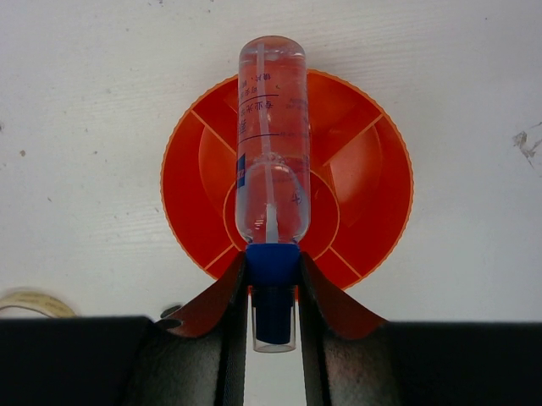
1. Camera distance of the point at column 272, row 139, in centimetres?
About 14.7 cm.
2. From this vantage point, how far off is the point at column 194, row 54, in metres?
About 0.259 m.
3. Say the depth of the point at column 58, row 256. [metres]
About 0.340 m.
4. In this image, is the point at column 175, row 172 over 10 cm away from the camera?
Yes.
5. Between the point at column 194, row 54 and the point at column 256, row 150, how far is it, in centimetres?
About 15.7 cm.
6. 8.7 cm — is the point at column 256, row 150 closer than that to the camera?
No.
